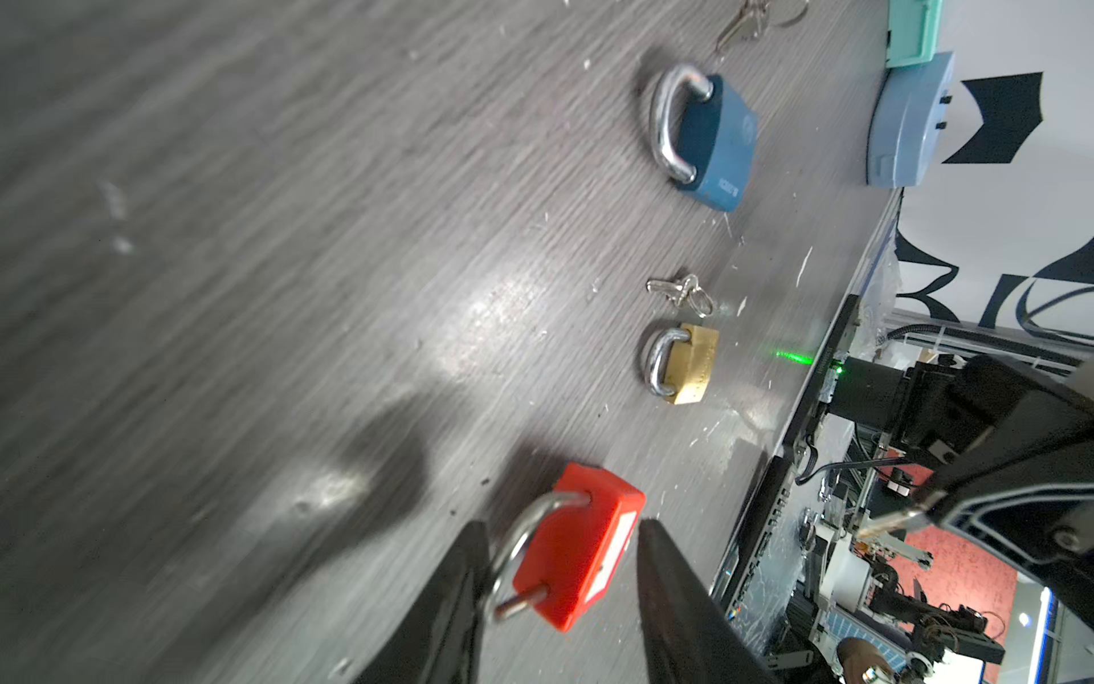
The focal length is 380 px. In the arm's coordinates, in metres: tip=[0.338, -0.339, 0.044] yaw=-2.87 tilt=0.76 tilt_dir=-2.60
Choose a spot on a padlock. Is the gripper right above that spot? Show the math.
Padlock: at (577, 556)
Where the gripper would land: (530, 524)
Error right in the image ≈ 0.015 m
Error up in the image ≈ -0.018 m
Image right, in the arm's axes = (cos(yaw), sin(yaw)) = (cos(-2.87), sin(-2.87)) = (-0.963, -0.268)
Image up, in the arm's axes = (-sin(yaw), cos(yaw)) = (0.268, -0.963)
Move = error right × image right + error up × image up = 0.015 × (-0.963, -0.268) + (-0.018) × (0.268, -0.963) = (-0.019, 0.013) m
Target = tip + move = (0.338, -0.339) + (-0.019, 0.013) = (0.319, -0.326) m
Distance to move = √((-0.019)² + 0.013²) = 0.023 m
Lined up (within 0.02 m)? 0.023 ≥ 0.02, so no
